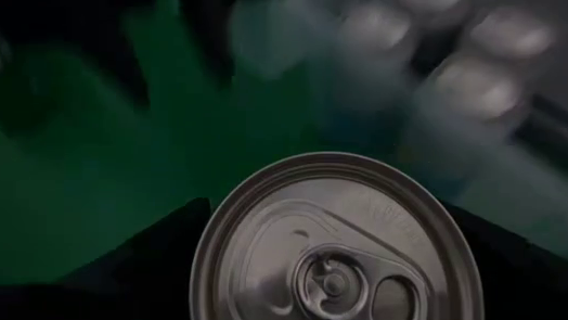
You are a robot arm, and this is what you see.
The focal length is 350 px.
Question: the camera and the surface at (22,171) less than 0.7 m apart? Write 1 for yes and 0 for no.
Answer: 1

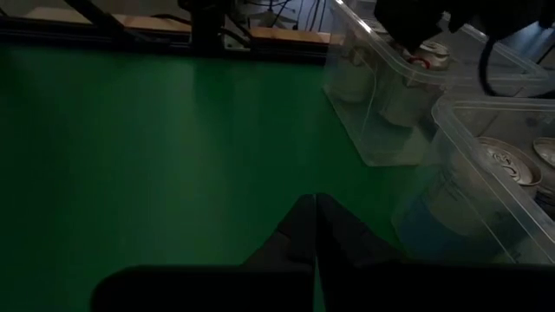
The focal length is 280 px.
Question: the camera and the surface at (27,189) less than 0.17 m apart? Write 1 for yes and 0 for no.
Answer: 0

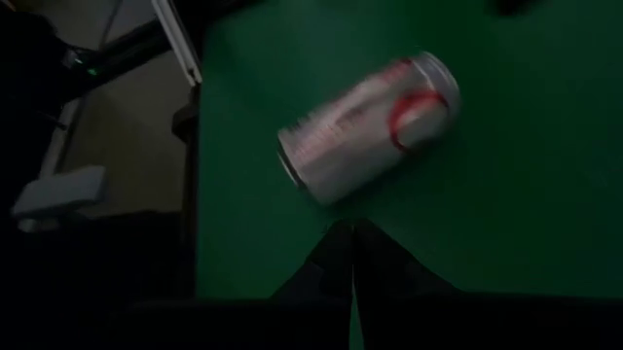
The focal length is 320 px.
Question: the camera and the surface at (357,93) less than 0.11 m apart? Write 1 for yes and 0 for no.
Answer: 0

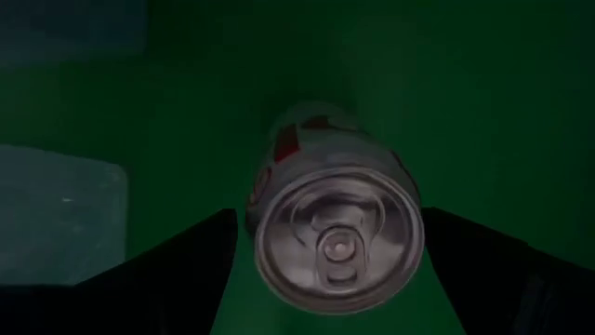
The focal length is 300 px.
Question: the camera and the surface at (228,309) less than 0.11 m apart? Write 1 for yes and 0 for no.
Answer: 0

